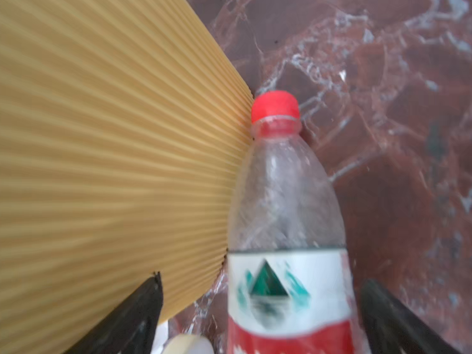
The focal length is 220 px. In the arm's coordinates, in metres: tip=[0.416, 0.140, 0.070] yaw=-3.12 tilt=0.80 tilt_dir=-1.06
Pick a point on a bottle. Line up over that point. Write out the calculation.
Bottle: at (292, 314)
Where the gripper would land: (255, 288)
Offset right in the image ≈ 0.017 m
Offset up in the image ≈ -0.006 m
Image right, in the arm's axes = (cos(yaw), sin(yaw)) = (cos(-3.12), sin(-3.12)) = (-1.000, -0.022)
Image up, in the arm's axes = (-sin(yaw), cos(yaw)) = (0.022, -1.000)
Move = offset right · image right + offset up · image up = 0.017 · (-1.000, -0.022) + (-0.006) · (0.022, -1.000) = (-0.017, 0.006) m
Target = tip + move = (0.416, 0.140) + (-0.017, 0.006) = (0.399, 0.146) m
Length of the move = √((-0.017)² + 0.006²) = 0.018 m
Already lined up (within 0.02 m)? 0.018 < 0.02, so yes
